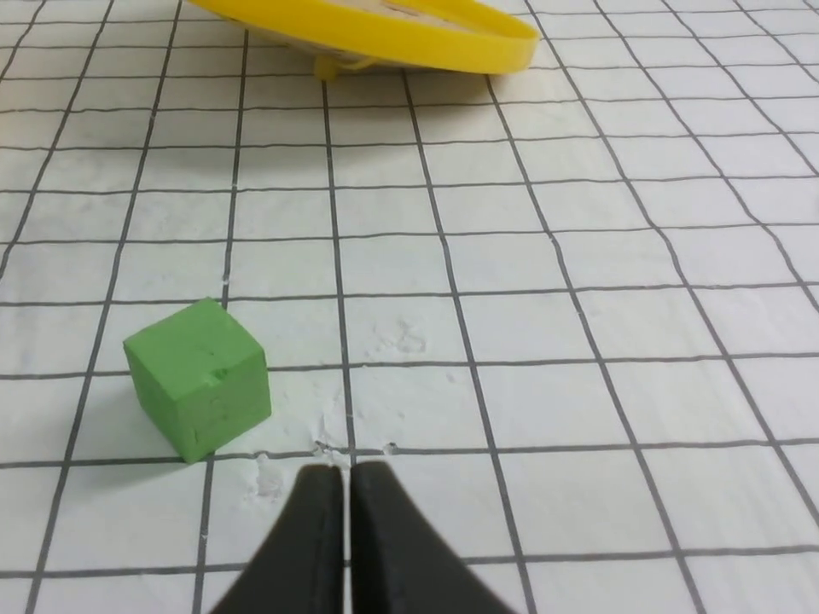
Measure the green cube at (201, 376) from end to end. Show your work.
True span ≈ 4.8 cm
Edges: (164, 319), (240, 435)
Span in pixels = √((240 − 164)² + (435 − 319)²) = 139 px
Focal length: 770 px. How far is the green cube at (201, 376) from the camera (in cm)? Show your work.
Depth = focal length × true span / span in pixels = 770 × 4.8 / 139 = 26.6 cm
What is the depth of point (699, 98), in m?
0.442
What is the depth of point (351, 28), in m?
0.343
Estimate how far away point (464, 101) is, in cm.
44.0
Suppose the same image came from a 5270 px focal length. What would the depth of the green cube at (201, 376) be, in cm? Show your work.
Depth = focal length × true span / span in pixels = 5270 × 4.8 / 139 = 182.0 cm
